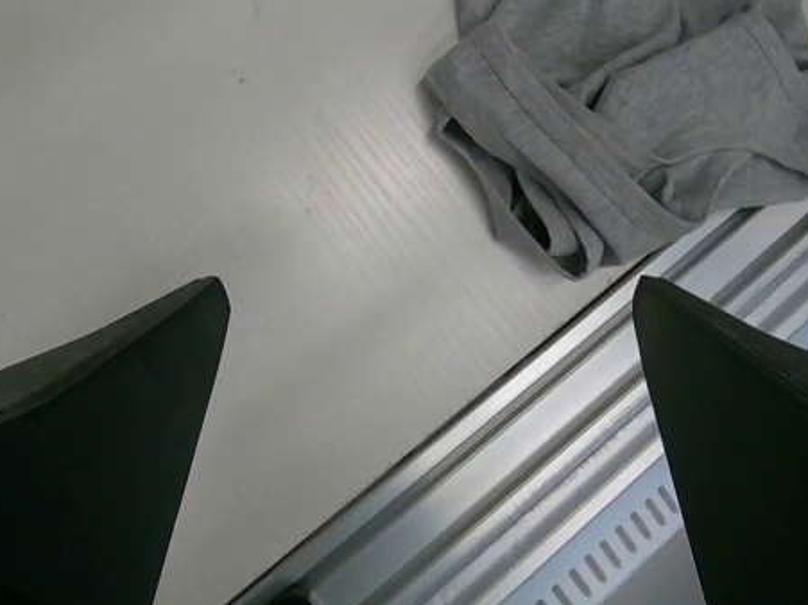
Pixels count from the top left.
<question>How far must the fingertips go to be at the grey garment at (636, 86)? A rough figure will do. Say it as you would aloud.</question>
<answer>twenty-five centimetres</answer>
